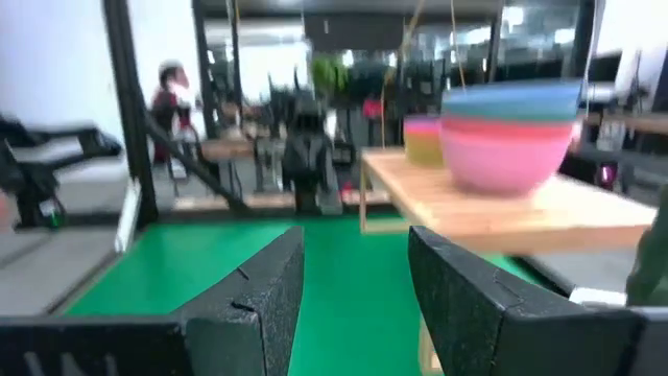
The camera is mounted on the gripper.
Q1. How far the fingers are from the teal bowl at <534, 100>? A rough figure will do. Don't use digits.
A1. thirteen inches

